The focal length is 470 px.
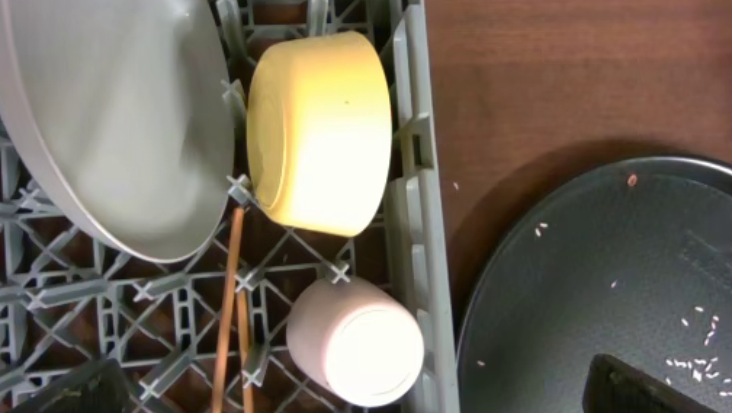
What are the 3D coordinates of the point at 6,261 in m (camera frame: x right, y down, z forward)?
(-0.239, 0.036, 0.306)

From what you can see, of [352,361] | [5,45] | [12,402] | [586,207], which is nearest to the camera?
[5,45]

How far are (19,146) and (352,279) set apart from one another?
7.30 inches

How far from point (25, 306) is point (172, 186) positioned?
0.14 m

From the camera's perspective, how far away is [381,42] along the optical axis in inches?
14.03

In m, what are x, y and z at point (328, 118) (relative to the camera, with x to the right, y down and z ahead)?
(-0.018, -0.042, 0.228)

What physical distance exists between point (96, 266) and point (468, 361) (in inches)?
10.89

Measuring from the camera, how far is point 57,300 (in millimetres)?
299

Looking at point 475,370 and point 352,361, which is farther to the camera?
point 475,370

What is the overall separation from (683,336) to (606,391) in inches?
14.84

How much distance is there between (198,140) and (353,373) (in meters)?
0.18

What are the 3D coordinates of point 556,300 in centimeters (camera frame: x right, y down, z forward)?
(15.2, 7.5, 37.5)

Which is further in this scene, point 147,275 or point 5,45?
point 147,275

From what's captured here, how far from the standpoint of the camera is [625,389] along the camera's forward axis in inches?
3.22

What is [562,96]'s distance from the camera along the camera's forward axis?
395 mm

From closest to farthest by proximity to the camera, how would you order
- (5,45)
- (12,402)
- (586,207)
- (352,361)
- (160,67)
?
(5,45) < (352,361) < (160,67) < (12,402) < (586,207)

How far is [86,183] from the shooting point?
202 millimetres

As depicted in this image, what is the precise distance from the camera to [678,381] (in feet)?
1.26

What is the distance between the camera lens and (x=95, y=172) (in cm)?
21.0

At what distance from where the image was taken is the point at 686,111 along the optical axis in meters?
0.41

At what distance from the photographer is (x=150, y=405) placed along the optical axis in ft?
1.03

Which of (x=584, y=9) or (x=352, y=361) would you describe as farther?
(x=584, y=9)

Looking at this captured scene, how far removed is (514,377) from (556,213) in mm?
134
